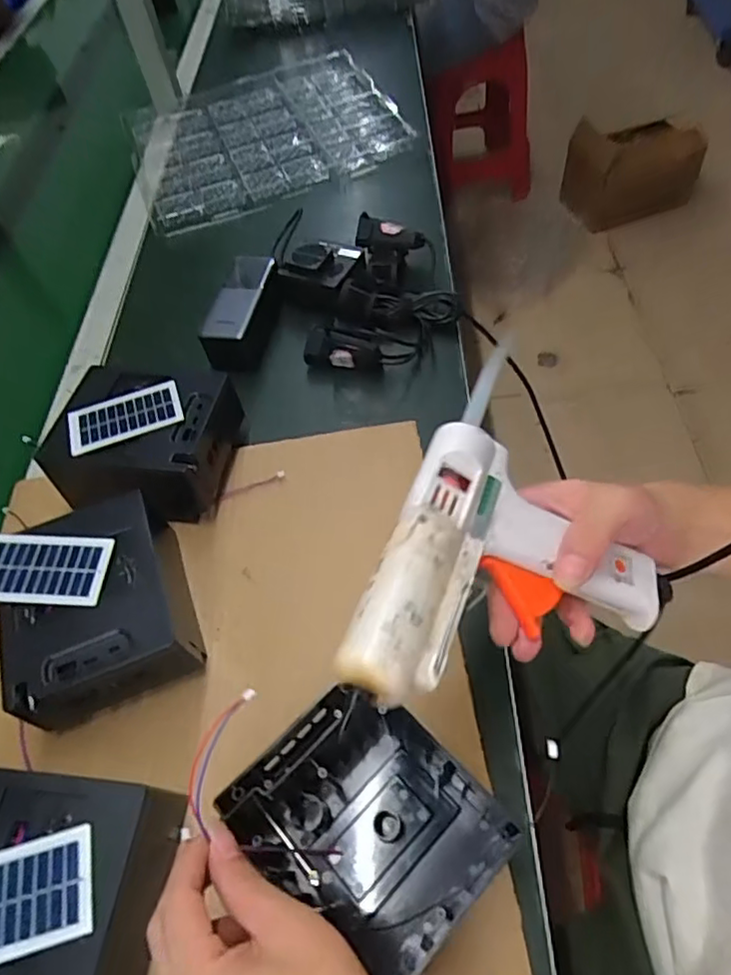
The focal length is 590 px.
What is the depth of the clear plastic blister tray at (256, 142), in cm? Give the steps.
Edges: (138, 182), (391, 97)
Real size ≈ 40.5 cm
Size in the image = √((391 - 138)² + (182 - 97)²) = 267 px
Depth = focal length × real size / size in the image = 590 × 40.5 / 267 = 89.5 cm
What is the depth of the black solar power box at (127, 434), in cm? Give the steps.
Edges: (41, 443), (240, 443)
Real size ≈ 18.2 cm
Size in the image = 240 - 41 = 199 px
Depth = focal length × real size / size in the image = 590 × 18.2 / 199 = 54.0 cm
